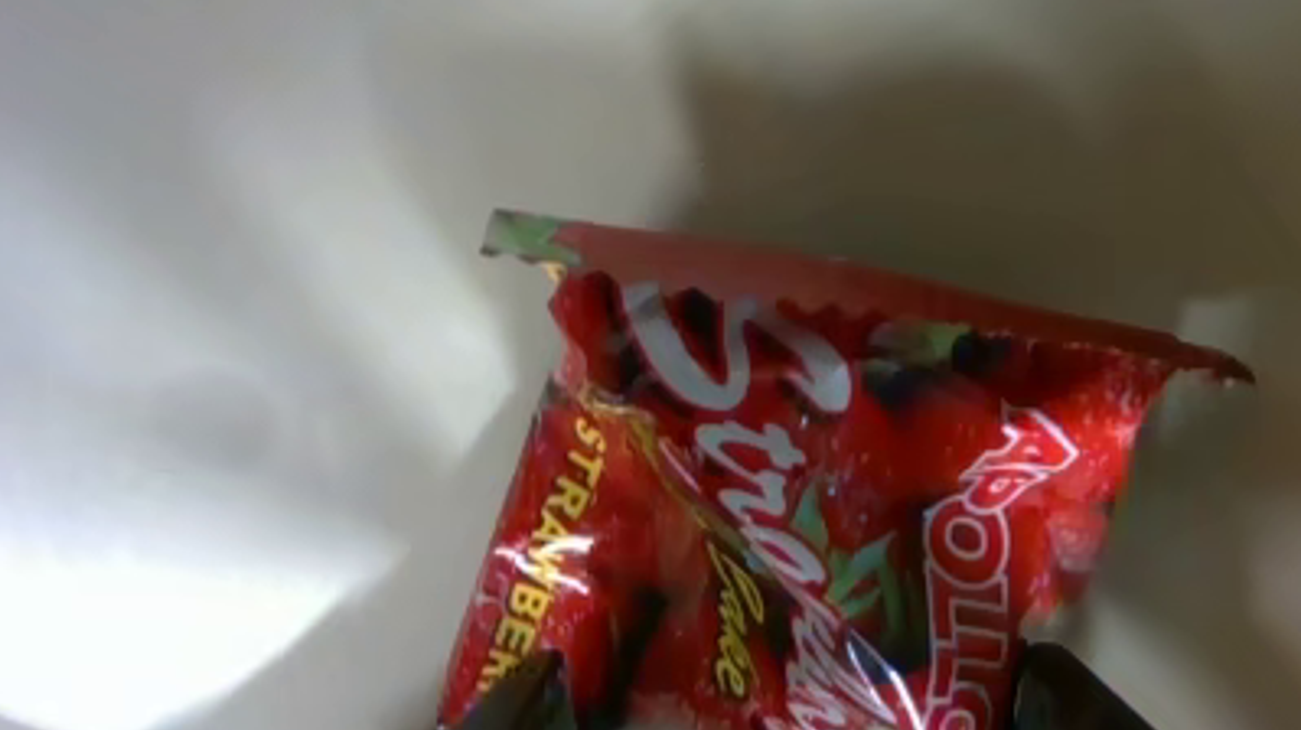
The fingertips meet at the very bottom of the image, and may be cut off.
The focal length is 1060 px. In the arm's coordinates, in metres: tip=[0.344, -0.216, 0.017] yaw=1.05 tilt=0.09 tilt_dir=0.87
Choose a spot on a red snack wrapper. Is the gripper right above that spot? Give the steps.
Red snack wrapper: pixel (803, 552)
Spot straight below the gripper: (794, 703)
Error right in the picture ≈ 0.000 m
Error up in the picture ≈ 0.023 m
Picture right, in the arm's axes = (cos(yaw), sin(yaw)) = (cos(1.05), sin(1.05)) = (0.498, 0.867)
Picture up, in the arm's axes = (-sin(yaw), cos(yaw)) = (-0.867, 0.498)
Move = error right * picture right + error up * picture up = 0.000 * (0.498, 0.867) + 0.023 * (-0.867, 0.498) = (-0.020, 0.011) m
New position = tip + move = (0.344, -0.216) + (-0.020, 0.011) = (0.324, -0.205) m
Distance to move = sqrt((-0.020)^2 + 0.011^2) = 0.023 m
Lined up (within 0.02 m)? 0.023 >= 0.02, so no
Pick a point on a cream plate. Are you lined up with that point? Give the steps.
Cream plate: pixel (148, 229)
Spot straight below the gripper: (794, 703)
Error right in the picture ≈ -0.054 m
Error up in the picture ≈ 0.039 m
Picture right, in the arm's axes = (cos(yaw), sin(yaw)) = (cos(1.05), sin(1.05)) = (0.498, 0.867)
Picture up, in the arm's axes = (-sin(yaw), cos(yaw)) = (-0.867, 0.498)
Move = error right * picture right + error up * picture up = -0.054 * (0.498, 0.867) + 0.039 * (-0.867, 0.498) = (-0.061, -0.027) m
New position = tip + move = (0.344, -0.216) + (-0.061, -0.027) = (0.283, -0.243) m
Distance to move = sqrt((-0.061)^2 + (-0.027)^2) = 0.067 m
Lined up (within 0.02 m)? 0.067 >= 0.02, so no
